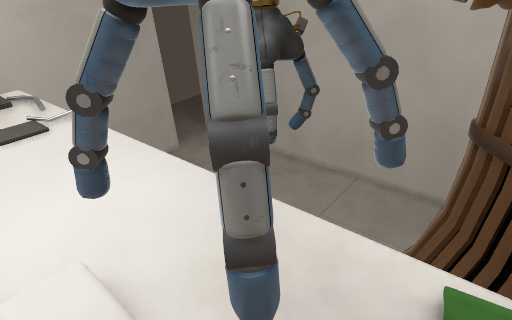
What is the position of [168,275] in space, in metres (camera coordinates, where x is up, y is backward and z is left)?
(-0.123, -0.329, 0.093)

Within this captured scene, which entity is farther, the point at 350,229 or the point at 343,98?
the point at 343,98

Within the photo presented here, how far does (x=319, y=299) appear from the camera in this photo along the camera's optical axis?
0.959 ft

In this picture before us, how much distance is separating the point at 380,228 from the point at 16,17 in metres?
2.181

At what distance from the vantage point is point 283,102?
2203 mm

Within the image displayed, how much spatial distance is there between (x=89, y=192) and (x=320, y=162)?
206.3cm

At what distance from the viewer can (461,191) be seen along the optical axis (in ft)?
2.430

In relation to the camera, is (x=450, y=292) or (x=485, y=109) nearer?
(x=450, y=292)

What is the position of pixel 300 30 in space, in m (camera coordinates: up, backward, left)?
(0.223, -0.535, -0.077)

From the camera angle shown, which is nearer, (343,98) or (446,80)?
(446,80)

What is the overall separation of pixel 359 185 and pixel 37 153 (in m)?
1.733

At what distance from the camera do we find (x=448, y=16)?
1393mm

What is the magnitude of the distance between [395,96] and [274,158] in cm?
214.8

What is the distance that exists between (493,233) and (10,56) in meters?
2.160

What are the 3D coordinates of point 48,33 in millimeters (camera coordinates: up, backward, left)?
(707, -1736, 1160)

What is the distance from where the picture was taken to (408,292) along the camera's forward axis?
11.53 inches

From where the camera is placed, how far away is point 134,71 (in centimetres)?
217.1

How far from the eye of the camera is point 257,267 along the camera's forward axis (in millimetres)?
121

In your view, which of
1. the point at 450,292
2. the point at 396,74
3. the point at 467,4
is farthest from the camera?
the point at 467,4

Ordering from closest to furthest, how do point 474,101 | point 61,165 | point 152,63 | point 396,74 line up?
point 396,74
point 61,165
point 474,101
point 152,63

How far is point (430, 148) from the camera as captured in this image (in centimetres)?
167.2

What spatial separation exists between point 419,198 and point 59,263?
6.126 feet

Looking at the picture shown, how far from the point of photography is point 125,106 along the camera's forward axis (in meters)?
2.188
